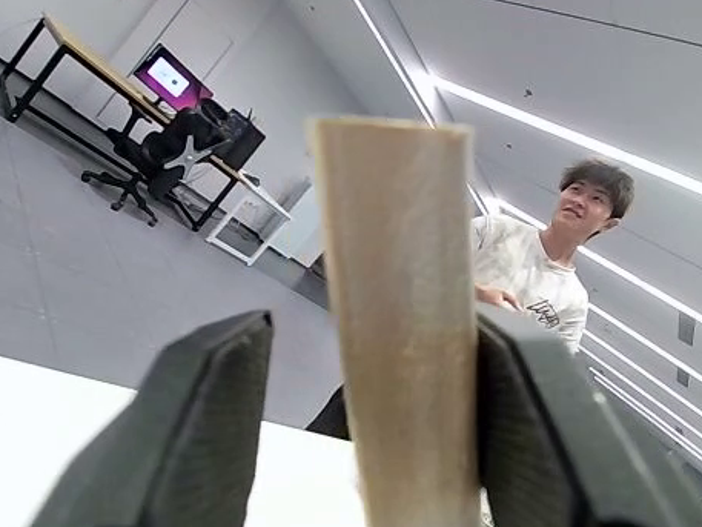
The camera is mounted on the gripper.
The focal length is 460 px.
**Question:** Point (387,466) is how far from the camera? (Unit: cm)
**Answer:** 8.1

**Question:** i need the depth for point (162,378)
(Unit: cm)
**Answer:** 6.7

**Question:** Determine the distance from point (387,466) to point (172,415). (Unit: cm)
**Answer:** 4.0

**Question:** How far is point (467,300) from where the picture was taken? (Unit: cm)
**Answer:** 7.8

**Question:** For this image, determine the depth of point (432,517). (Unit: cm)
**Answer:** 8.3

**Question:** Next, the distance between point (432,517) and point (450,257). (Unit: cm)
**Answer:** 4.8

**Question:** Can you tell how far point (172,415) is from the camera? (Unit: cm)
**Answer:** 6.0

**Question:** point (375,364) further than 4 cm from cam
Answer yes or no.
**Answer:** yes

